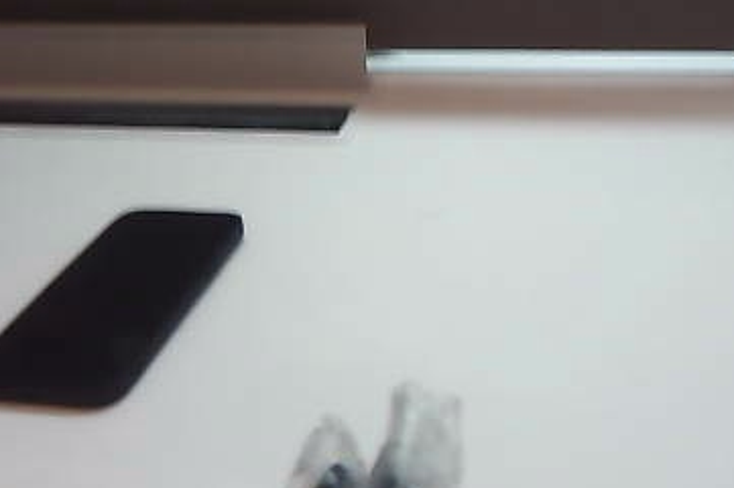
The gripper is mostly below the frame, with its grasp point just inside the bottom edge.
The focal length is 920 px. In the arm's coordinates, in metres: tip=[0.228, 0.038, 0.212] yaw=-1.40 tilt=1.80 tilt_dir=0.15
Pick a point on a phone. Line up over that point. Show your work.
Phone: pixel (106, 303)
Spot straight below the gripper: below the image
Gap right in the image ~ -0.186 m
Gap up in the image ~ 0.352 m
Image right, in the arm's axes = (cos(yaw), sin(yaw)) = (cos(-1.40), sin(-1.40)) = (0.170, -0.985)
Image up, in the arm's axes = (-sin(yaw), cos(yaw)) = (0.985, 0.170)
Move = gap right * image right + gap up * image up = -0.186 * (0.170, -0.985) + 0.352 * (0.985, 0.170) = (0.315, 0.243) m
Target = tip + move = (0.228, 0.038) + (0.315, 0.243) = (0.543, 0.281) m
Length of the move = sqrt(0.315**2 + 0.243**2) = 0.398 m
Lined up already (within 0.02 m)? 0.398 >= 0.02, so no
